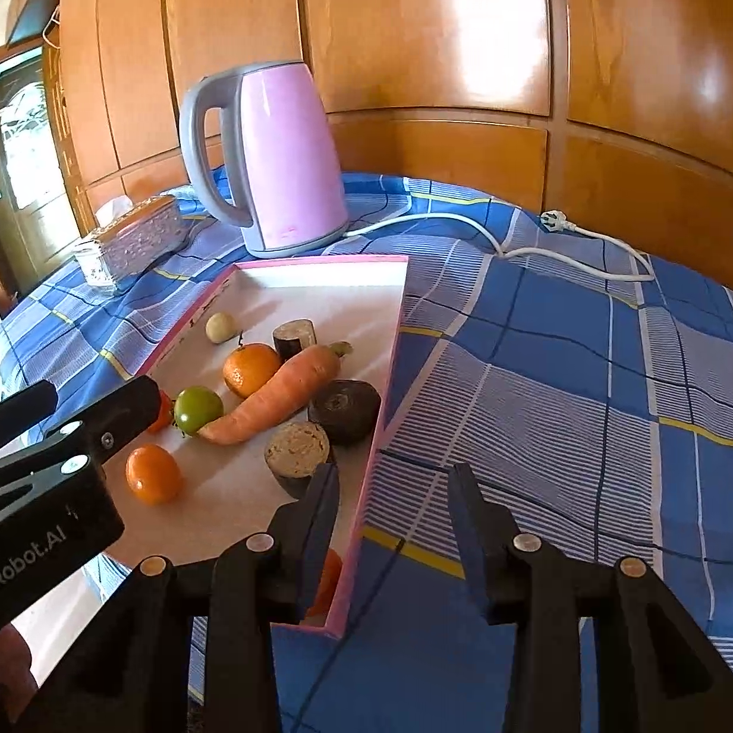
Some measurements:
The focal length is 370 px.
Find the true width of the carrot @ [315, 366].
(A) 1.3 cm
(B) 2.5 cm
(B) 2.5 cm
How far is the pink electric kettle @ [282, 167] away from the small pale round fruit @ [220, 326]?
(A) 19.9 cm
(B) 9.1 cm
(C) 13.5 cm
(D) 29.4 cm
(A) 19.9 cm
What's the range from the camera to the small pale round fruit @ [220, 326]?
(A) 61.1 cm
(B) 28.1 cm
(B) 28.1 cm
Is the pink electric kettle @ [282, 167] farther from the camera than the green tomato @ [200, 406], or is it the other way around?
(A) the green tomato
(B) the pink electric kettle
(B) the pink electric kettle
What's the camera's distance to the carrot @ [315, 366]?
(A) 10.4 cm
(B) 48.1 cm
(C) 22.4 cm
(C) 22.4 cm
